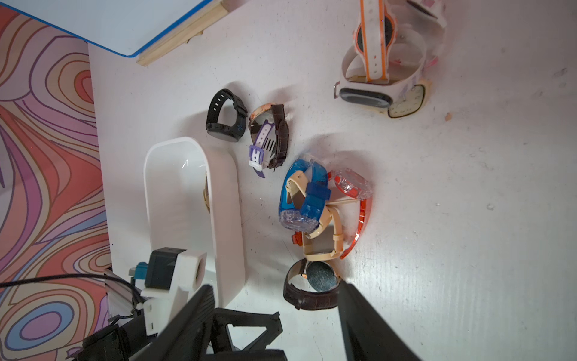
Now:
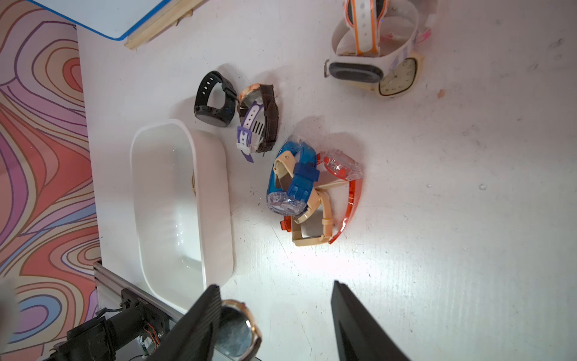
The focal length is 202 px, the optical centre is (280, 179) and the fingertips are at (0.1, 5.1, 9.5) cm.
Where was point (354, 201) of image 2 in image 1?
[365, 218]
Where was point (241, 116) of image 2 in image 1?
[252, 133]
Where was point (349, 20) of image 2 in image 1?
[359, 48]
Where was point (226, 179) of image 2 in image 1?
[237, 192]
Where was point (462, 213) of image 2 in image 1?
[471, 231]
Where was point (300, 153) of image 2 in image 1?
[311, 173]
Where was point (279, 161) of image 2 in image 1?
[291, 181]
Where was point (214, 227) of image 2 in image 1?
[226, 240]
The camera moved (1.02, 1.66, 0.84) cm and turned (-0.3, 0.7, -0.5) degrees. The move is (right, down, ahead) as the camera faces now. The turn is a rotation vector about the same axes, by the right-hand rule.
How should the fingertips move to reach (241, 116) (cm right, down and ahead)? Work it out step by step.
Same point in image 1: (252, 133)
Lens distortion: small, but non-square pixels can throw off triangulation
Depth: about 24.1 cm
Right of the camera: about -4.7 cm
Down from the camera: about -7.0 cm
Offset = (right, down, depth) - fingertips = (-4.7, -7.0, 24.1) - (0.1, 5.1, 9.5) = (-4.8, -12.1, 14.6) cm
Between the fingers? no
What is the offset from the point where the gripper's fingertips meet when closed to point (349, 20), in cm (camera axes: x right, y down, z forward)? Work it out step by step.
Same point in image 1: (359, 48)
Lens distortion: small
Without the rotation = (359, 48) rotated by (0.3, -0.7, 0.5) degrees = (358, 48)
Disparity in y = 48 - 20 = 28 px
Pixels from centre = 48 - 179 = -131 px
Depth = (focal length * move down - pixels from centre * move ahead) / disparity = (202 * 1.66 - (-131) * 0.84) / 28 = (335.32 - (-110.04)) / 28 = 445.36 / 28 = 15.9 cm
Right of the camera: about 5.4 cm
Down from the camera: about -11.7 cm
Offset = (right, down, depth) - fingertips = (5.4, -11.7, 15.9) - (0.1, 5.1, 9.5) = (5.3, -16.8, 6.4) cm
Between the fingers? no
